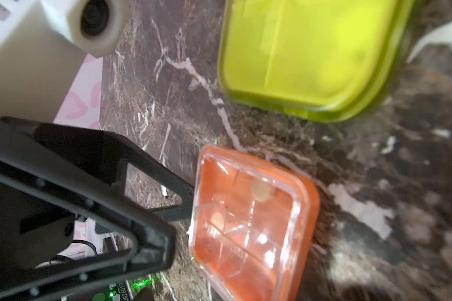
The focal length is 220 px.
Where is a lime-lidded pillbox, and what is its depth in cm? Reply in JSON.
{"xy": [312, 34], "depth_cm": 6.7}
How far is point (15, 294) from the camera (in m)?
0.075
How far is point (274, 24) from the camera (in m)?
0.077
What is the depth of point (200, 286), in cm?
16.3
